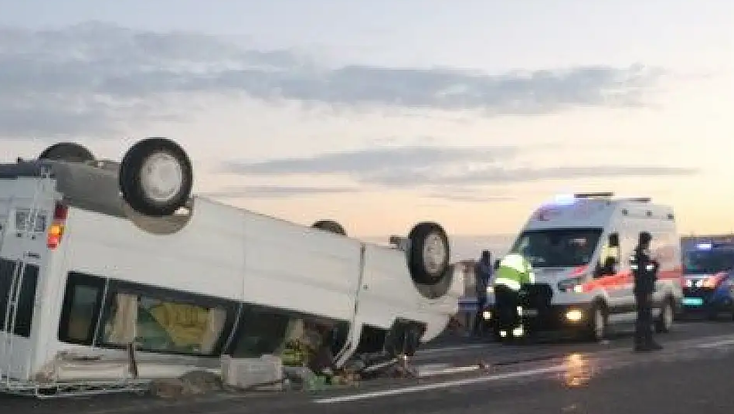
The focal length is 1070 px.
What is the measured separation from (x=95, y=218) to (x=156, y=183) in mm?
657

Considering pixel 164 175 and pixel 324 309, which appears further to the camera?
pixel 324 309

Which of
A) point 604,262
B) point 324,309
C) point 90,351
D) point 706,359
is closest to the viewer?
point 90,351

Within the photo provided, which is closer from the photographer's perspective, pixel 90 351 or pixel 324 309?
pixel 90 351

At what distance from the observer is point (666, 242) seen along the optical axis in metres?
23.3

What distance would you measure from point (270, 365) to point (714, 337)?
12.7m

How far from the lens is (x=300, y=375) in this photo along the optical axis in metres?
11.8

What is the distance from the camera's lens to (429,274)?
44.6 ft

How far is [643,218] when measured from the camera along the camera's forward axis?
875 inches

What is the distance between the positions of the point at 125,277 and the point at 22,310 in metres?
0.98

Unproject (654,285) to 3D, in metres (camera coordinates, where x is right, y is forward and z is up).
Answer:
(4.89, 18.33, -1.34)

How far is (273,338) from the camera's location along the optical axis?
11.7 metres

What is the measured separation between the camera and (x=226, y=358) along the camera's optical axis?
11.1 m

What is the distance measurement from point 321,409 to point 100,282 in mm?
2420

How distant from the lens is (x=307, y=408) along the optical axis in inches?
389

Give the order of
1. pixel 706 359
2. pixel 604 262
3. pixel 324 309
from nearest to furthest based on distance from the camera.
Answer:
pixel 324 309
pixel 706 359
pixel 604 262

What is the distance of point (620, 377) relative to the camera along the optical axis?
512 inches

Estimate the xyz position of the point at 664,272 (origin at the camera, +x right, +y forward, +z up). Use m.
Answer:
(6.44, 23.33, -1.42)

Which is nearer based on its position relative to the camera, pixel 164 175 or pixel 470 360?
pixel 164 175

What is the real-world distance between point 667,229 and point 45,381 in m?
16.5

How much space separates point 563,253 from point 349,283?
9.33 meters

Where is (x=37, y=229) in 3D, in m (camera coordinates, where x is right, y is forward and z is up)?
(-3.08, 10.02, -0.21)

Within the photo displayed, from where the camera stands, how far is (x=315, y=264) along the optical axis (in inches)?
476
